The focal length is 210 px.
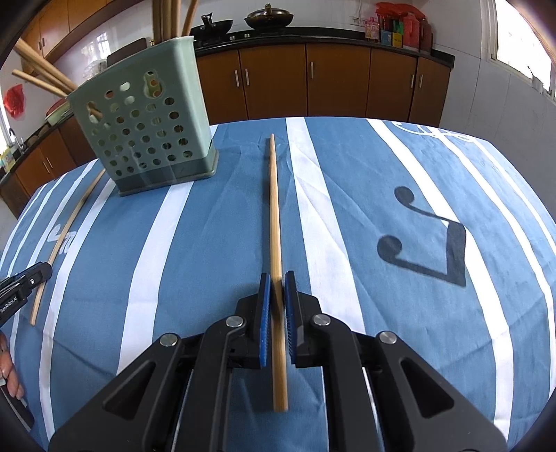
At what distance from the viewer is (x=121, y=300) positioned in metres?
0.126

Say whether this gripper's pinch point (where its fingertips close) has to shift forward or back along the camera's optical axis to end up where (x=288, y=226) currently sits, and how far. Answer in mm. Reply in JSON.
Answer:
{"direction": "forward", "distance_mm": 33}

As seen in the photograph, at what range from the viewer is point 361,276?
0.131 metres

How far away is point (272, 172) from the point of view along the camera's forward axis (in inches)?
7.83

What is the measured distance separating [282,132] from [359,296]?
0.738 ft

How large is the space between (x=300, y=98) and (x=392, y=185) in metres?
1.232

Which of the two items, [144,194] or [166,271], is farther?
[144,194]

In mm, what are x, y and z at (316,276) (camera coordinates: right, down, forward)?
(25, 33, 134)

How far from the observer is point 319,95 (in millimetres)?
1151

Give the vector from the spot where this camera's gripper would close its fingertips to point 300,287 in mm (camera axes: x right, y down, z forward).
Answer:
(13, 2, 1)

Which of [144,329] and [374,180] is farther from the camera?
[374,180]

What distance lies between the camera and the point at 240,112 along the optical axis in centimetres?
119.6

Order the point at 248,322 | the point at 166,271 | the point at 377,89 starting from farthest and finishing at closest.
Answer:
1. the point at 377,89
2. the point at 166,271
3. the point at 248,322

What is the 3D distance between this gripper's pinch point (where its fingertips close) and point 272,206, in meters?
0.066

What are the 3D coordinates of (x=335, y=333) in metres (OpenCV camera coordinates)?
(0.021, 0.040, 0.070)

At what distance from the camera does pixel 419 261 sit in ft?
0.436

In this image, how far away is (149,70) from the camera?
0.114m

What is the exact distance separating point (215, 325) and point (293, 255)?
0.268 ft

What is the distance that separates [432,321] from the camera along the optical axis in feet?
0.336

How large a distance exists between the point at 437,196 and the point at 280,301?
0.190m

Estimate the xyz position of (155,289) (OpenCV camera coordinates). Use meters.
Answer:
(-0.088, 0.046, 0.133)

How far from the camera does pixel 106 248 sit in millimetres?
160

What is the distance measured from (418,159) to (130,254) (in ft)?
1.101

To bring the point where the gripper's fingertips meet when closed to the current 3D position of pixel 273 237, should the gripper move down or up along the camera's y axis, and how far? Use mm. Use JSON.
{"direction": "up", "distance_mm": 28}

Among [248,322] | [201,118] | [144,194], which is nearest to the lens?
[248,322]

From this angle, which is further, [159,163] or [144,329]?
[159,163]

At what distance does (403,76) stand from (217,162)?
1534mm
